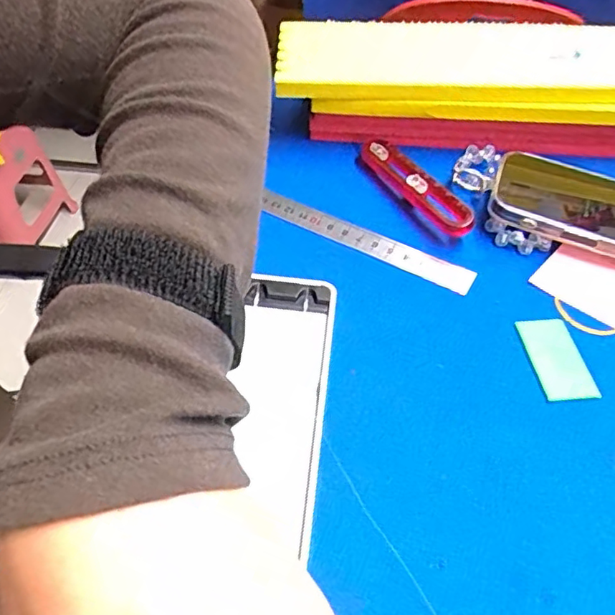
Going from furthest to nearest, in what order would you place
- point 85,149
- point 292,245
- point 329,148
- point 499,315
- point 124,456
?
point 85,149
point 329,148
point 292,245
point 499,315
point 124,456

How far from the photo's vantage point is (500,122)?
1.249 ft

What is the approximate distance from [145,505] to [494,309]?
220 millimetres

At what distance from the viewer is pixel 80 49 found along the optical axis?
8.77 inches

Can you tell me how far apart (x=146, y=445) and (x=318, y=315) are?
152 mm

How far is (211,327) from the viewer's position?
17.9cm

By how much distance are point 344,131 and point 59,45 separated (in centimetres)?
22.2

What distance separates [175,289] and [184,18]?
0.123 meters

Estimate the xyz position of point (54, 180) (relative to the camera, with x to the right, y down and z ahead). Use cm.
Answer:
(-64.4, -32.1, 140.5)

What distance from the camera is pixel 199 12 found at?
0.230 m

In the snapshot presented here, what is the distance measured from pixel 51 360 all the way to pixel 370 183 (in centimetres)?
27.0

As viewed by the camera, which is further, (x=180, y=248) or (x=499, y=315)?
(x=499, y=315)

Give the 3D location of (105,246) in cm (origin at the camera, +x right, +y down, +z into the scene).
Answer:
(-6.4, -1.9, 17.6)

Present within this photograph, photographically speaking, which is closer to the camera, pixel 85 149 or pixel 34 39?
pixel 34 39

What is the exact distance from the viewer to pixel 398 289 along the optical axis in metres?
0.308

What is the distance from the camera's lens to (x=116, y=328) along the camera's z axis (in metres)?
0.160

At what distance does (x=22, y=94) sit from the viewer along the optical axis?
0.219 metres

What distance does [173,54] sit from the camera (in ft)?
0.714

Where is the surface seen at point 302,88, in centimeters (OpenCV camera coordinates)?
(-0.4, -14.5, 36.5)

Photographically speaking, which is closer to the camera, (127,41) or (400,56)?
(127,41)

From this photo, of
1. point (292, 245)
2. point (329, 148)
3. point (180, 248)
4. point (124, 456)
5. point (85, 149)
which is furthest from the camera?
point (85, 149)

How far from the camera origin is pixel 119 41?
0.225 metres
